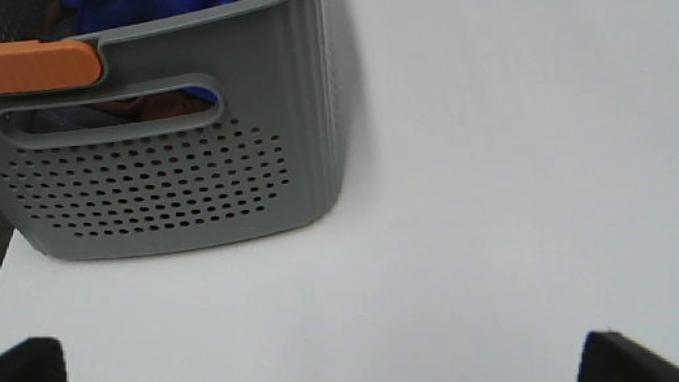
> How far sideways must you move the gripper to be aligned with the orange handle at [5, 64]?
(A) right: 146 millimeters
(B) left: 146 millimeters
B
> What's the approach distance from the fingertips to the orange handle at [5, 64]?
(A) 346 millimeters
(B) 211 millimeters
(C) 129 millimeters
B
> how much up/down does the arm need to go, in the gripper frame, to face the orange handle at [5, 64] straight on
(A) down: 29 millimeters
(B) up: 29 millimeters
B
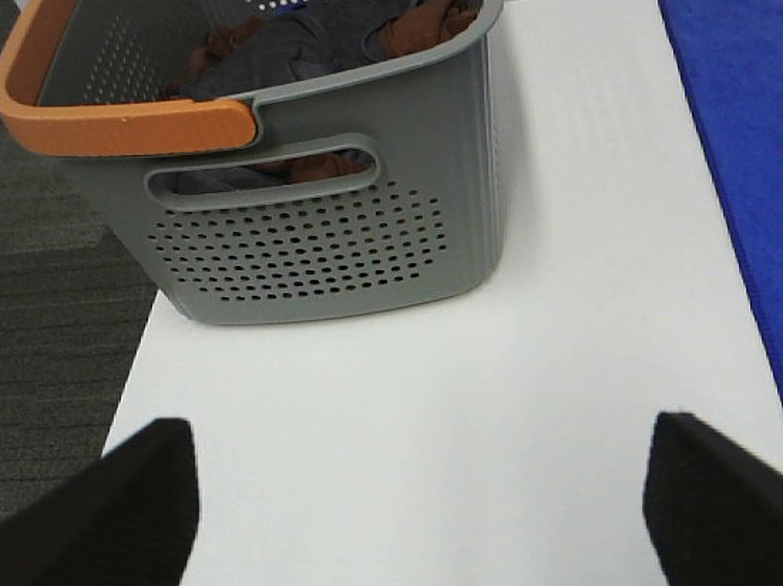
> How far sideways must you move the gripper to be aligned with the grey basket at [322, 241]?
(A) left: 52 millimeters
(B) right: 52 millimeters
A
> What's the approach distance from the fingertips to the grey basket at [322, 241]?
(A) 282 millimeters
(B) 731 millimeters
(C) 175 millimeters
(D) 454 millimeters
A
